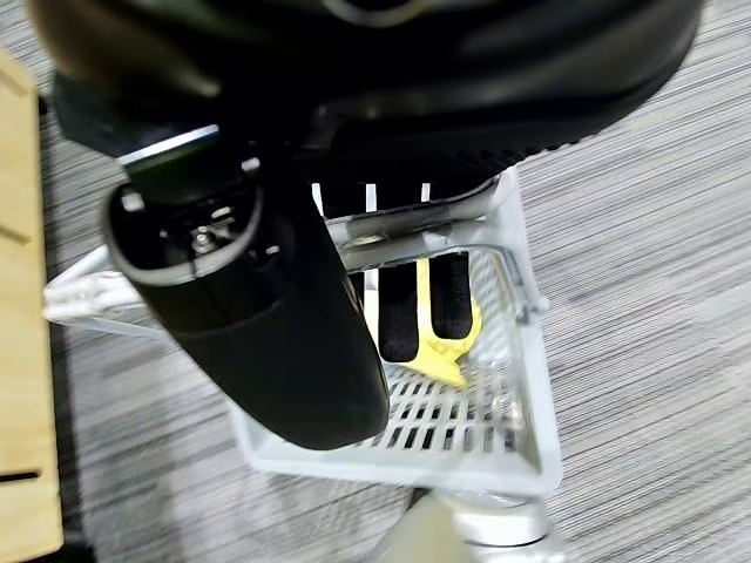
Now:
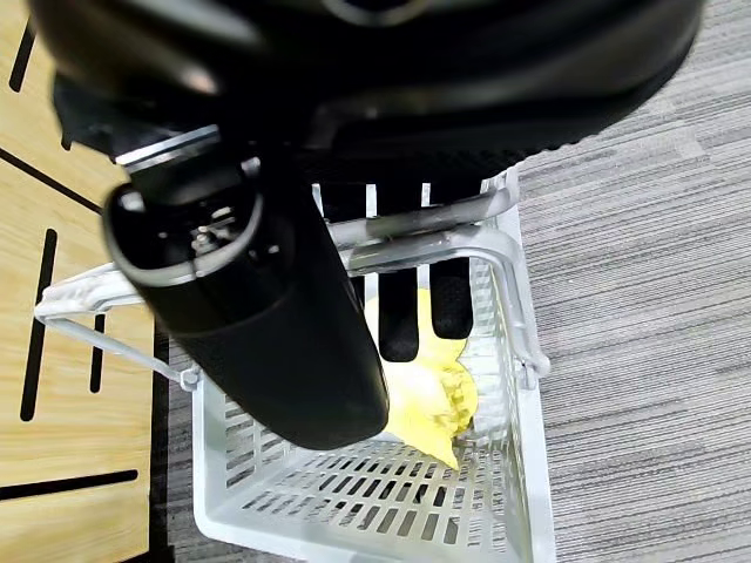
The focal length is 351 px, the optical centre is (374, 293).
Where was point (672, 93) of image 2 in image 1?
hidden
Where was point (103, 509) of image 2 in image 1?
[6, 508]
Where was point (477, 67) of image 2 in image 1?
on the gripper
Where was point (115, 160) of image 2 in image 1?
on the gripper
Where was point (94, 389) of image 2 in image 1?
out of view
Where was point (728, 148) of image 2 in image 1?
hidden
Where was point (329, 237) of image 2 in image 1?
on the gripper
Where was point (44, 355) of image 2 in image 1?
out of view
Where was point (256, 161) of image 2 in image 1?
on the gripper
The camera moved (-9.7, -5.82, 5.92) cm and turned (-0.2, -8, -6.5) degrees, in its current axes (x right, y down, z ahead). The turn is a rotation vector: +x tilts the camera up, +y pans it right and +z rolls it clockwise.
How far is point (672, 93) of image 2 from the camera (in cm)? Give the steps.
Match in image 1: hidden, so can't triangulate
Estimated depth: about 70.6 cm
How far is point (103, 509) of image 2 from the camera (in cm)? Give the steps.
Match in image 1: (6, 508)
Lens distortion: too large to triangulate
Estimated depth: about 47.8 cm
